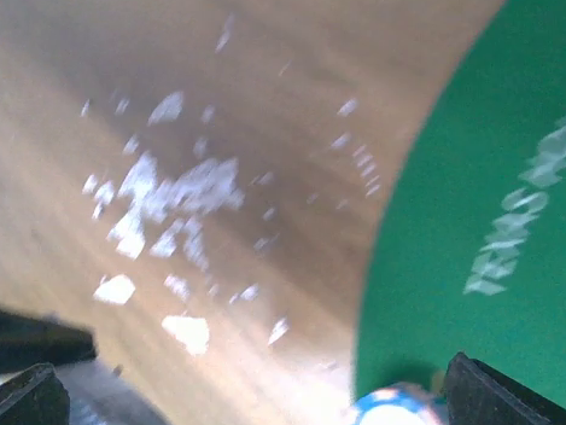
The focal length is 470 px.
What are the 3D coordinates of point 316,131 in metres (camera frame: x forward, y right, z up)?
(0.226, 0.016, 0.038)

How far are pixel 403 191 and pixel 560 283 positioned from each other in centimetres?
6.7

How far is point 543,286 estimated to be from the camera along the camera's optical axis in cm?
17.7

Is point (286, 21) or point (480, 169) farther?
point (286, 21)

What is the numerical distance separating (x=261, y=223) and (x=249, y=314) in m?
0.048

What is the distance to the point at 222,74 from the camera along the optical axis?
255 mm

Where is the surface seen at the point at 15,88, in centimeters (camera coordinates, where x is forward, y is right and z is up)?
(36.1, -21.1, 9.8)

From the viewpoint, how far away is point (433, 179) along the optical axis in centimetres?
19.7

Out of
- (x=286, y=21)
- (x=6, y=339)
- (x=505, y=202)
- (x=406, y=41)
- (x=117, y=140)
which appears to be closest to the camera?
(x=6, y=339)

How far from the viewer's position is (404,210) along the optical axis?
0.665 ft

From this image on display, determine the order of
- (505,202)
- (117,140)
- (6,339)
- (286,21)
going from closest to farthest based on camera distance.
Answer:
(6,339) → (505,202) → (286,21) → (117,140)

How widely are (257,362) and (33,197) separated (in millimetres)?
223

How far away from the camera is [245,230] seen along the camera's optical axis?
0.807 feet

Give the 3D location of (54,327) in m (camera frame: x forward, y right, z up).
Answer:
(0.149, -0.075, -0.038)

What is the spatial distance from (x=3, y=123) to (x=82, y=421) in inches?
12.54

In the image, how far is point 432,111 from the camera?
0.649 feet

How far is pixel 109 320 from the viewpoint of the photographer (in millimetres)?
300

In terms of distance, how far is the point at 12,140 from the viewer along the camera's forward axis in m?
0.361

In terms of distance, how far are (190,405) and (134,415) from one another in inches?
5.83

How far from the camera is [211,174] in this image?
258 mm

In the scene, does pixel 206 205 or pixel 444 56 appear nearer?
pixel 444 56

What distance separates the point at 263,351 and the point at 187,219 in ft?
0.280

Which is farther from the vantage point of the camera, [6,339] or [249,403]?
[249,403]
